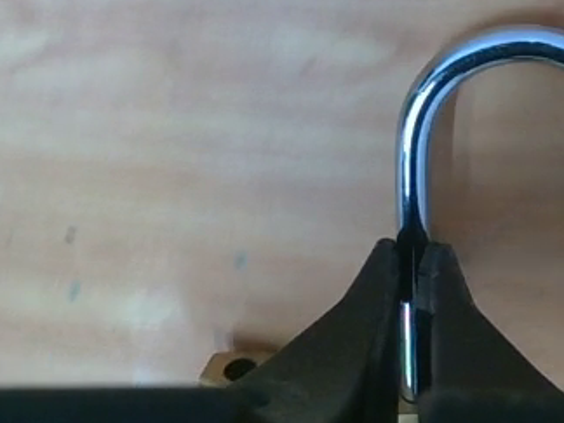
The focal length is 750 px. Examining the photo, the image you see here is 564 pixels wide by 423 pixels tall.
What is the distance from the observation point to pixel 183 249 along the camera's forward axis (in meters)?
0.18

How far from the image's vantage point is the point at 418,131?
0.453ft

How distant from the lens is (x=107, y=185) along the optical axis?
0.571 ft

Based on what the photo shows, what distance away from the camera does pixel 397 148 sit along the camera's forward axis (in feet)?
0.47

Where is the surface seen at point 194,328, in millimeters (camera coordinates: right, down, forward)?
(-19, 27, 188)

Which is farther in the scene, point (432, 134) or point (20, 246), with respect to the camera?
point (20, 246)

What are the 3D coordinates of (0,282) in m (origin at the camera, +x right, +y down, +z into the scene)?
(-0.066, 0.017, 0.202)

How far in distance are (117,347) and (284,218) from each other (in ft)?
0.21

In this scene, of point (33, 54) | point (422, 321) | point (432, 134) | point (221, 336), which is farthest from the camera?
point (221, 336)

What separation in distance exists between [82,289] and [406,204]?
0.09 metres

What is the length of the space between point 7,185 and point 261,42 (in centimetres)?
7.4

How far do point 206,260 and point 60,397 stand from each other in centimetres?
13.8

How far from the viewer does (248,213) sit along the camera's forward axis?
6.48 inches

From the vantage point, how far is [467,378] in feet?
0.26

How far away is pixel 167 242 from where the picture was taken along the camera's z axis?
17.7cm

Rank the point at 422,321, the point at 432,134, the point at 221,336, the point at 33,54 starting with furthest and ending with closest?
the point at 221,336
the point at 33,54
the point at 432,134
the point at 422,321

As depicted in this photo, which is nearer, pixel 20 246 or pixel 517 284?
pixel 517 284

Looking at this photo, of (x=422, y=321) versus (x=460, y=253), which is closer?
(x=422, y=321)

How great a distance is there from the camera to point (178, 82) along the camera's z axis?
153 mm

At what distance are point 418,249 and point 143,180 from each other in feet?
0.21

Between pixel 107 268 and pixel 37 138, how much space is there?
34 millimetres

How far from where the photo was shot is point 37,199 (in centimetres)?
18.3

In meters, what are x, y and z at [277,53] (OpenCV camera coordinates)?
(0.000, -0.030, 0.142)
